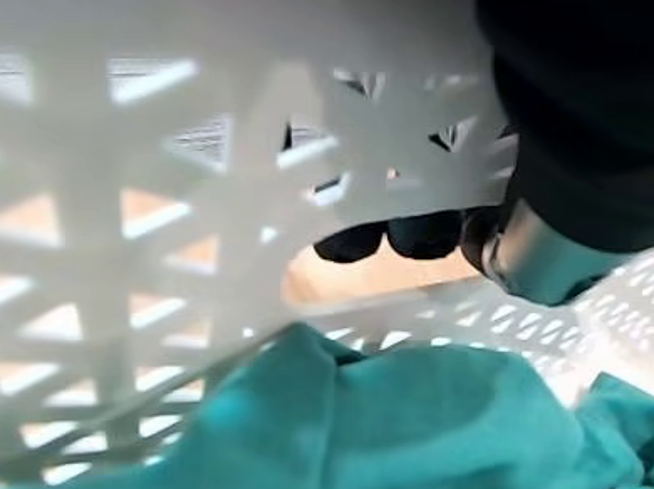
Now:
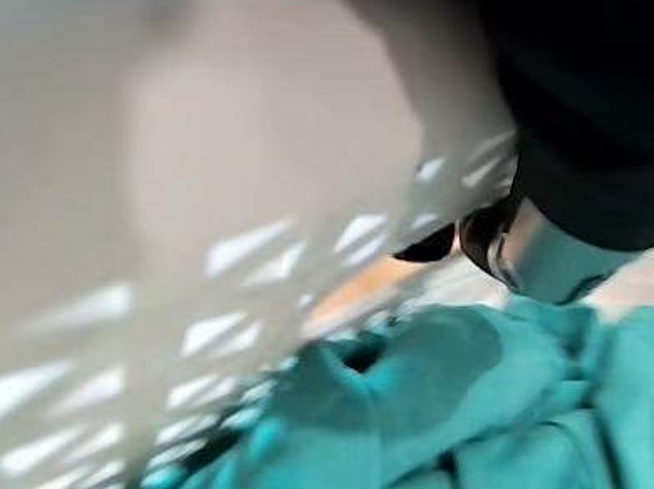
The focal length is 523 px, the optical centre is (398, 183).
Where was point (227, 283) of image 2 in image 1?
moved
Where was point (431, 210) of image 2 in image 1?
moved
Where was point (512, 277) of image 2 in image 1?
on the gripper
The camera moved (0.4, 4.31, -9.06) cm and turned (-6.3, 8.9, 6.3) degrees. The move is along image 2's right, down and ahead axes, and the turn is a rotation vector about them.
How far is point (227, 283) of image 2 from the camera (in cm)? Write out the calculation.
Match in image 1: it moved, so can't triangulate
Depth by eye ≈ 7.2 cm
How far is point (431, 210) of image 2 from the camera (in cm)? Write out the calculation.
Match in image 1: it moved, so can't triangulate
Depth by eye ≈ 9.0 cm
